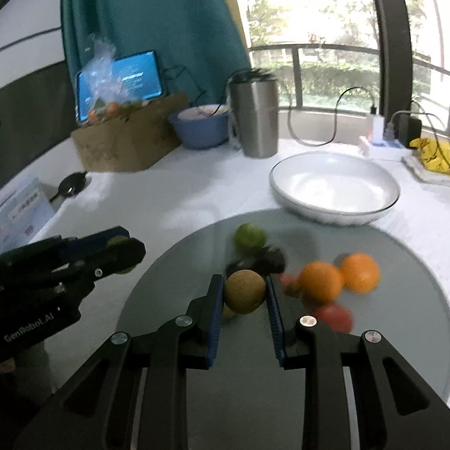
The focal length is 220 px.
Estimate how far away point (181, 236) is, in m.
0.25
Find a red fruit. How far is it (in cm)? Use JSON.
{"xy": [333, 317], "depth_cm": 12.9}
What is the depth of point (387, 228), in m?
0.22
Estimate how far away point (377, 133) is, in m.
0.34
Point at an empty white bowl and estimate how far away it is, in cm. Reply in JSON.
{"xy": [335, 187], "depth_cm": 28.5}
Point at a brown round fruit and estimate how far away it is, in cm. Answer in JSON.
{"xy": [244, 291], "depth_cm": 10.4}
